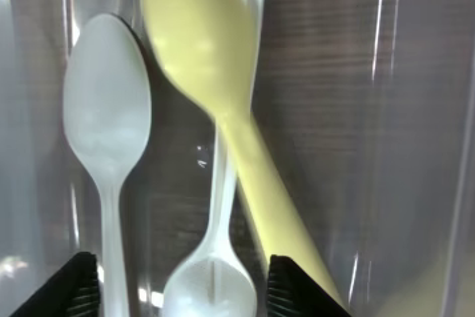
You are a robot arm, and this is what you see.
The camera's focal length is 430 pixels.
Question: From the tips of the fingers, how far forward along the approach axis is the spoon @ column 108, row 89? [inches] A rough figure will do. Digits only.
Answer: 3

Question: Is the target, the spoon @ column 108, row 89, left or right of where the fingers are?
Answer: left

